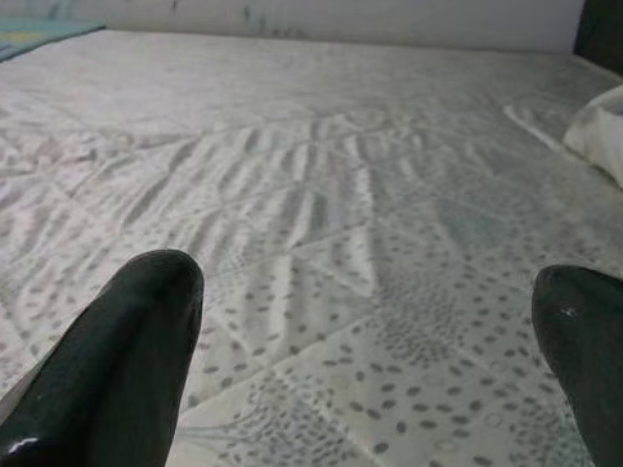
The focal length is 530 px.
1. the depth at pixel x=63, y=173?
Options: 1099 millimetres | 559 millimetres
559 millimetres
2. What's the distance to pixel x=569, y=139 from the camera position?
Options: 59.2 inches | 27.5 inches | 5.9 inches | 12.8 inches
27.5 inches
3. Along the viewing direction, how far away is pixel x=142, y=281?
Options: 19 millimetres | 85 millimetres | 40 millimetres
85 millimetres
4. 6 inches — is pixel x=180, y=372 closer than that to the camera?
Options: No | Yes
Yes
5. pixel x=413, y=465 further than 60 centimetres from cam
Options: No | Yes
No
